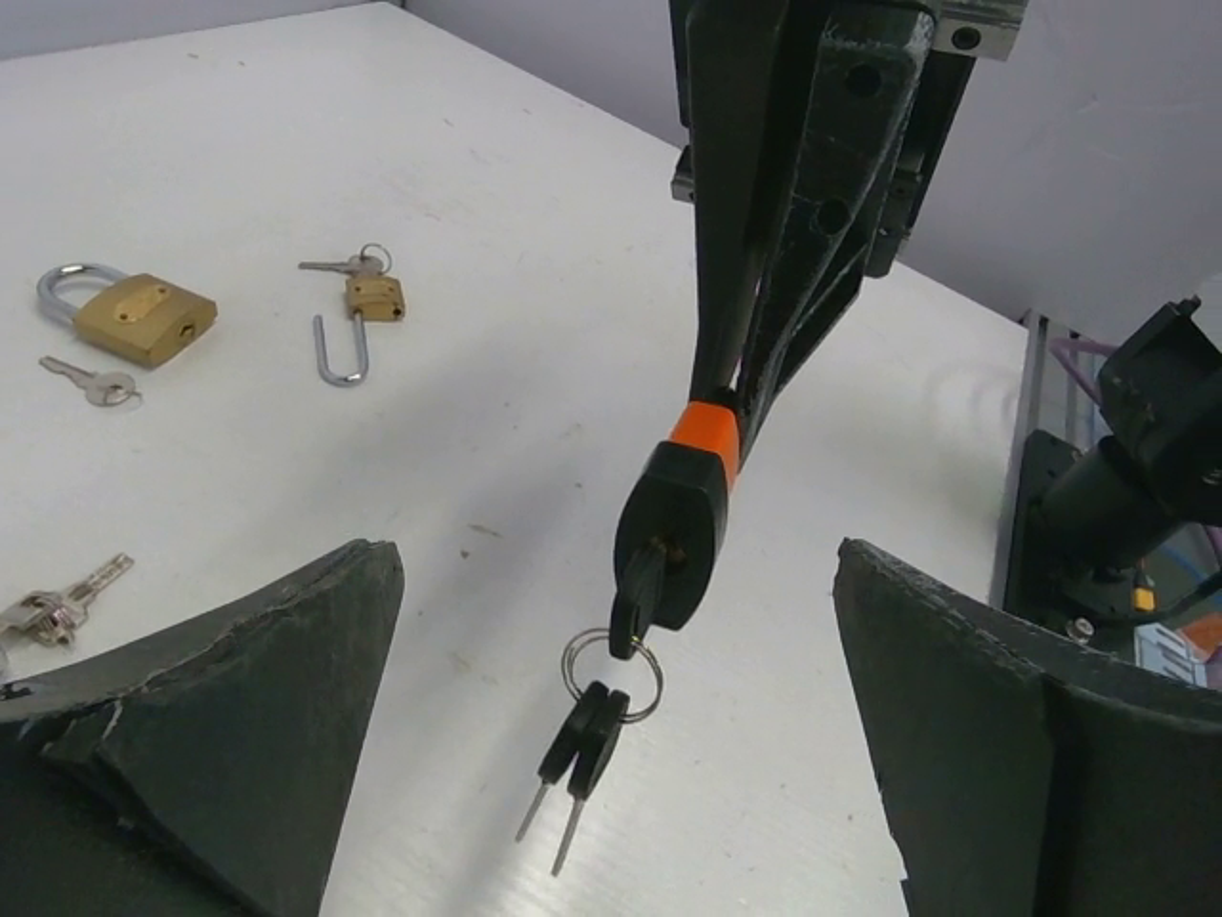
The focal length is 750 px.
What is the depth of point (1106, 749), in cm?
6.5
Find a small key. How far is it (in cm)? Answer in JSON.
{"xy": [107, 390], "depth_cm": 33.2}
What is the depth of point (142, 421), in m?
0.33
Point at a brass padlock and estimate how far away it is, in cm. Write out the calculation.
Location: (142, 319)
Opposite edges: (45, 277), (194, 341)
Apparent span = sqrt((194 - 45)^2 + (341 - 277)^2) = 162 px
Real span: about 7.5 cm
Distance from the camera = focal length * real span / apparent span = 750 * 7.5 / 162 = 34.7 cm
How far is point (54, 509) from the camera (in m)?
0.29
